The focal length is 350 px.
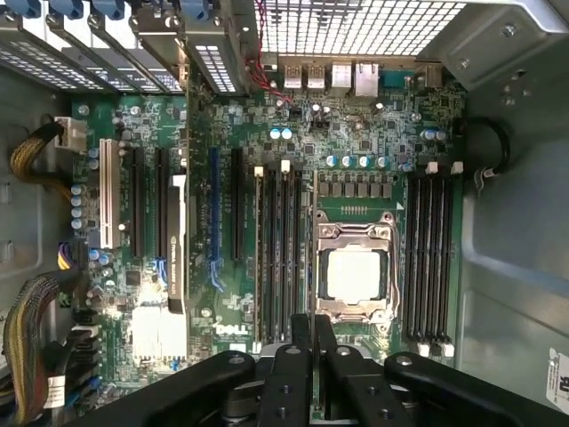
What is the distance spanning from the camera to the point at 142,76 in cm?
24.4

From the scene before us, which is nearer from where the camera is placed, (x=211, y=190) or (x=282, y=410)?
(x=282, y=410)

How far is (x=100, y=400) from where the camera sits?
292 millimetres

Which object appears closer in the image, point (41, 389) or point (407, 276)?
point (41, 389)

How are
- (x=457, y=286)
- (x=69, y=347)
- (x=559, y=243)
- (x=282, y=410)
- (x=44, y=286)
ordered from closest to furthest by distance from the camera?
(x=282, y=410) → (x=559, y=243) → (x=44, y=286) → (x=69, y=347) → (x=457, y=286)

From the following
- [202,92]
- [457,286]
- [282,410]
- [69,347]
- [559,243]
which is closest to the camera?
[282,410]

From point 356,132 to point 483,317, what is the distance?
0.171 metres

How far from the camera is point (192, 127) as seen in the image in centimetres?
22.1

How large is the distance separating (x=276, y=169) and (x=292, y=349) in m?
0.182

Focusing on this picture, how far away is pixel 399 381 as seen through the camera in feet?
0.318

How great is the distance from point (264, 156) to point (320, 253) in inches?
3.61

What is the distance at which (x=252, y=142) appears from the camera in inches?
11.22

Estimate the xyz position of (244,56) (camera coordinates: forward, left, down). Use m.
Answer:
(0.237, 0.027, -0.110)

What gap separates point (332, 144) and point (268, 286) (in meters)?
0.127

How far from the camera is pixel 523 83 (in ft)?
0.689

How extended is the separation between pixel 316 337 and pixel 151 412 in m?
0.067

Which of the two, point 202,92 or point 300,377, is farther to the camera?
point 202,92

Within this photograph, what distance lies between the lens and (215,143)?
0.285m

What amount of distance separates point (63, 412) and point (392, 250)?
0.276 m

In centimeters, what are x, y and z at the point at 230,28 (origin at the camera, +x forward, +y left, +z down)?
(18.1, 2.8, -9.8)

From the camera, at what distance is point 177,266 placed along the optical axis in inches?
8.66

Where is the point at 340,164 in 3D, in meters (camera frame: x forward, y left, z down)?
(0.286, -0.046, -0.044)

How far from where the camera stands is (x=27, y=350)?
0.689 ft
